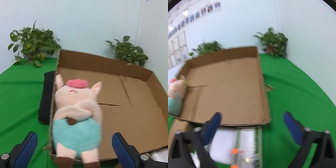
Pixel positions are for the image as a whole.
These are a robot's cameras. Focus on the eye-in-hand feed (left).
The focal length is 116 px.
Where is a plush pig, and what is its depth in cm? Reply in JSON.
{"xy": [76, 120], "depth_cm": 18.8}
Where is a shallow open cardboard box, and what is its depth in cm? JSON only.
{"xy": [139, 114], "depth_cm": 35.7}
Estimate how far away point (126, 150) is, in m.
0.08
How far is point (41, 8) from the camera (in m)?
0.86
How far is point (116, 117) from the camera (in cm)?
32.9
